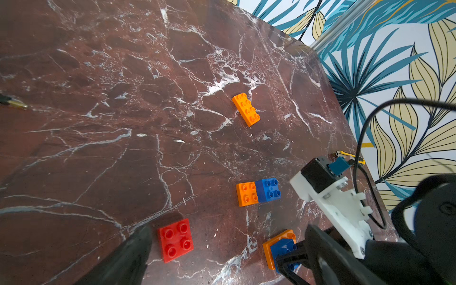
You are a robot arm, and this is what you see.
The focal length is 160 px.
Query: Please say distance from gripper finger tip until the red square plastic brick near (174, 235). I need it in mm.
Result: 107 mm
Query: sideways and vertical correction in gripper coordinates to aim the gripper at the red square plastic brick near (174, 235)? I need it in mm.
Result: 57 mm to the left, 75 mm down
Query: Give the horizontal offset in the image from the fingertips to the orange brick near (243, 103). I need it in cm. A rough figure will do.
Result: 3 cm to the right
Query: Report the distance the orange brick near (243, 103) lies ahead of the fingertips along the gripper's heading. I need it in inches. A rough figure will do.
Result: 10 in
